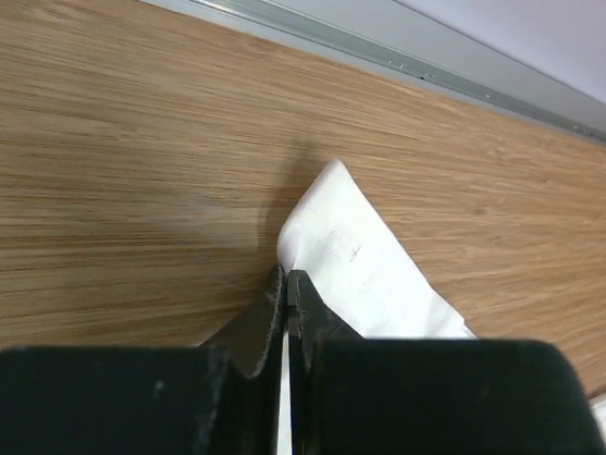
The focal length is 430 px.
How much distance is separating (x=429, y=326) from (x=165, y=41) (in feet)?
0.53

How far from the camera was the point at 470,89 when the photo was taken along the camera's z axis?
8.80 inches

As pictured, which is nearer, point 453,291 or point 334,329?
point 334,329

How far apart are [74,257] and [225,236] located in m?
0.04

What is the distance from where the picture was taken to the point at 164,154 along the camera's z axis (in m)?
0.12

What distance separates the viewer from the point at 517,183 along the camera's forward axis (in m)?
0.25

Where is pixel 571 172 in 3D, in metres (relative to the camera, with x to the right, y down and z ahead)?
(0.183, -0.037, 0.290)

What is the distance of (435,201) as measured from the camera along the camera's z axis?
20.3 centimetres

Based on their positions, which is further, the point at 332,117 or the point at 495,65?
the point at 495,65

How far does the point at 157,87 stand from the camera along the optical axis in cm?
11.9

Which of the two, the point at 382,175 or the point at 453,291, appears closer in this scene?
the point at 382,175

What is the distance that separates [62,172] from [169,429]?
98 millimetres

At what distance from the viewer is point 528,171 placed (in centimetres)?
25.4

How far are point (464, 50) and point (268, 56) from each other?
120 millimetres

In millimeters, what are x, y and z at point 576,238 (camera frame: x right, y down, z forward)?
(198, 8, 309)

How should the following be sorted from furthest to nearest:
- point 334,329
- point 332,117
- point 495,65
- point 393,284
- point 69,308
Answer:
point 495,65
point 393,284
point 332,117
point 69,308
point 334,329

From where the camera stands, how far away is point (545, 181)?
269 mm

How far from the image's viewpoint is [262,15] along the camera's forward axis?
14.1 cm

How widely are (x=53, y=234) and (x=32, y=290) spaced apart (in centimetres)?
1.5

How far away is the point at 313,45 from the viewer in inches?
6.16

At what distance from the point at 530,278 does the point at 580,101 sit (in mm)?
135

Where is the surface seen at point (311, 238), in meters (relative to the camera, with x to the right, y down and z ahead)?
(0.003, 0.004, 0.153)

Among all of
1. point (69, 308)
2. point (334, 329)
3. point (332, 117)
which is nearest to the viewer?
point (334, 329)
